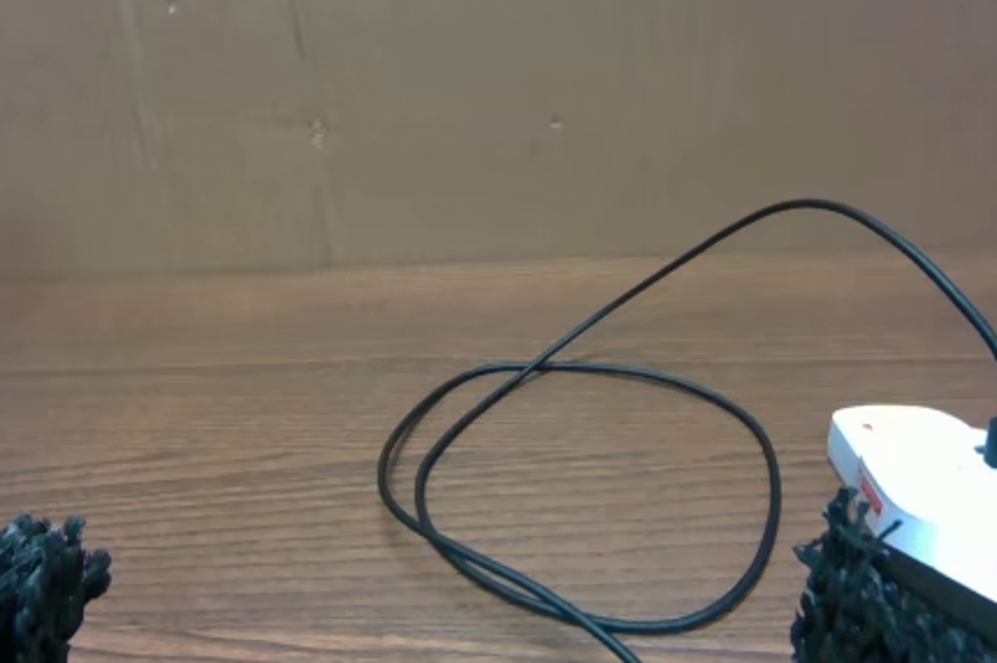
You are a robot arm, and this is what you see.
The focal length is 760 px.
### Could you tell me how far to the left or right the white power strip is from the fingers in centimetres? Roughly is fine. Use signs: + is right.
19

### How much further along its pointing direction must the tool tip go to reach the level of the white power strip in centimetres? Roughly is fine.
14

